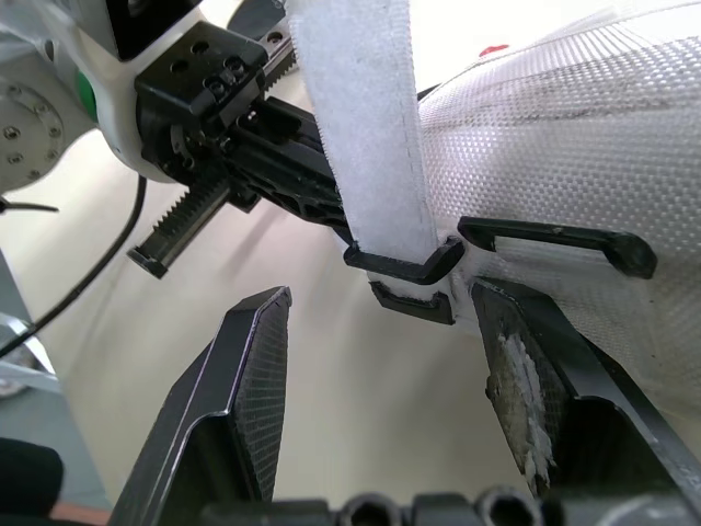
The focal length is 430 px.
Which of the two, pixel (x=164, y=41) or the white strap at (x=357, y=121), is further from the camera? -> pixel (x=164, y=41)
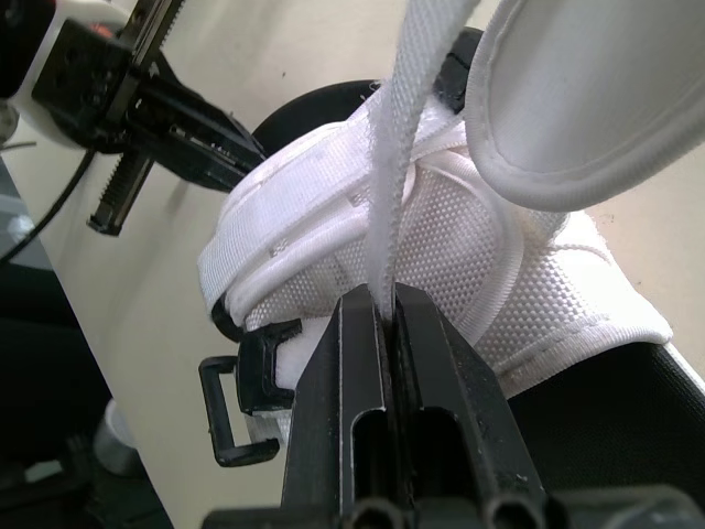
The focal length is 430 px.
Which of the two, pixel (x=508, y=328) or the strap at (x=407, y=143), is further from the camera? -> pixel (x=508, y=328)
